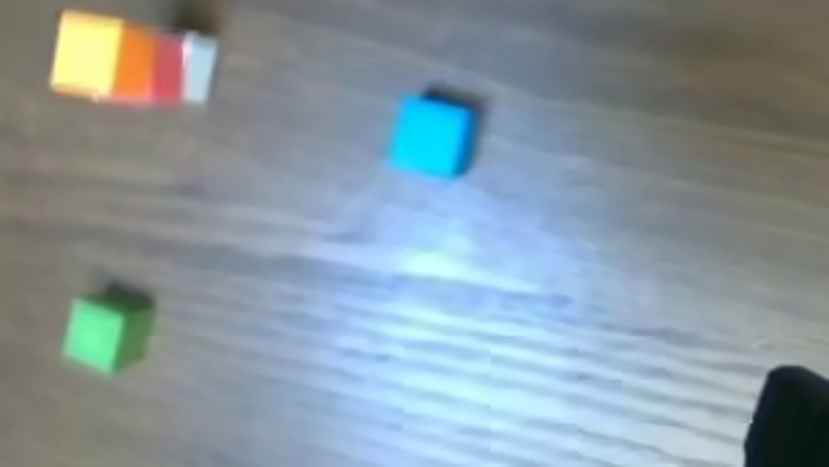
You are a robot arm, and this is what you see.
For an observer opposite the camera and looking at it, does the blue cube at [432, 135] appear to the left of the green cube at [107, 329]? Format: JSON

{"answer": "yes"}

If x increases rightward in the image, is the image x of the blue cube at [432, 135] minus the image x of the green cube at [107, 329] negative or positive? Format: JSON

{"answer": "positive"}

